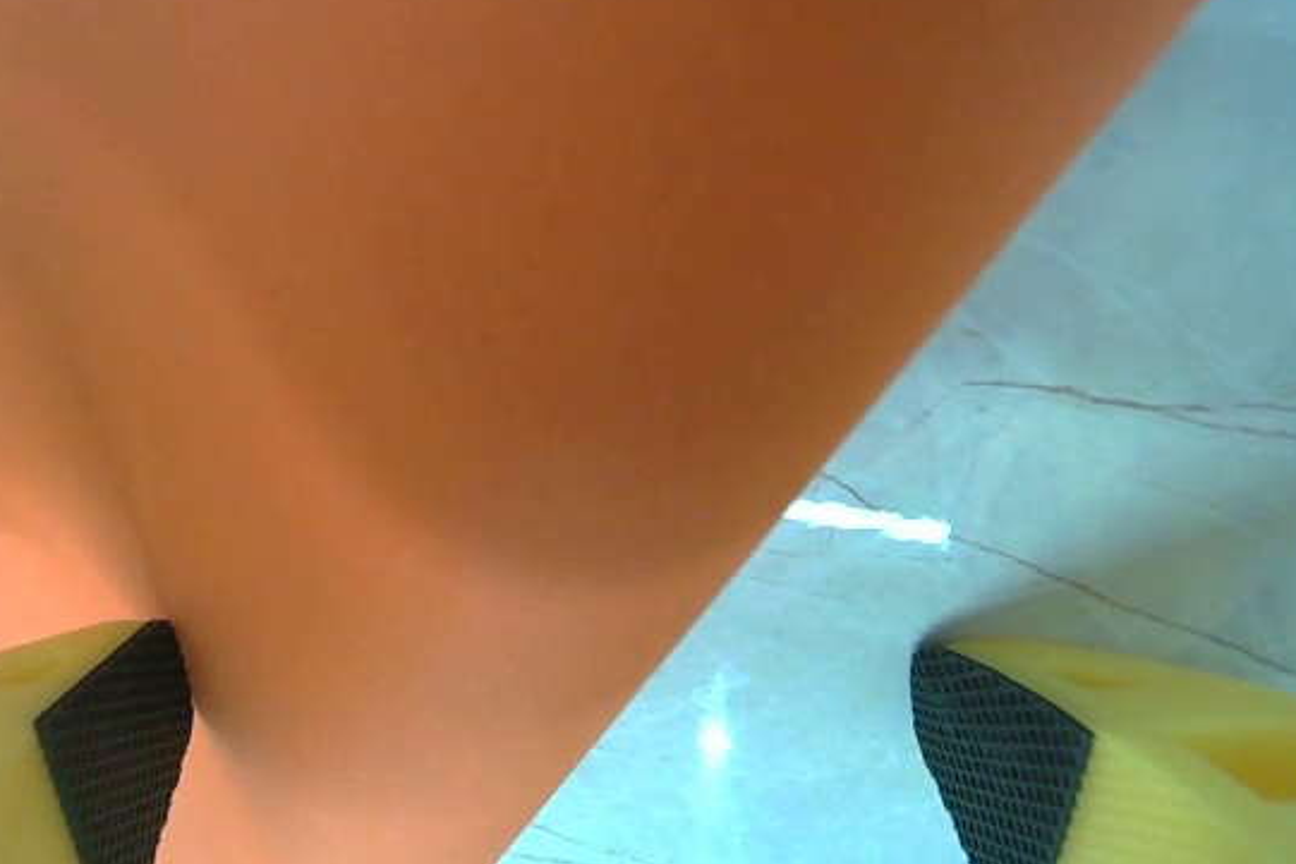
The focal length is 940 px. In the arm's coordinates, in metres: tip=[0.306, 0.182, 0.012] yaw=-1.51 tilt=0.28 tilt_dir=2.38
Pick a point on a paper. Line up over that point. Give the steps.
Paper: pixel (465, 142)
Spot straight below the gripper: (562, 666)
Gap right in the picture ≈ -0.007 m
Gap up in the picture ≈ 0.056 m
Picture right, in the arm's axes = (cos(yaw), sin(yaw)) = (cos(-1.51), sin(-1.51)) = (0.061, -0.998)
Picture up, in the arm's axes = (-sin(yaw), cos(yaw)) = (0.998, 0.061)
Move = gap right · picture right + gap up · picture up = -0.007 · (0.061, -0.998) + 0.056 · (0.998, 0.061) = (0.055, 0.010) m
Target = tip + move = (0.306, 0.182) + (0.055, 0.010) = (0.361, 0.192) m
Distance to move = √(0.055² + 0.010²) = 0.056 m
Lined up before the move (within 0.02 m)? 0.056 ≥ 0.02, so no
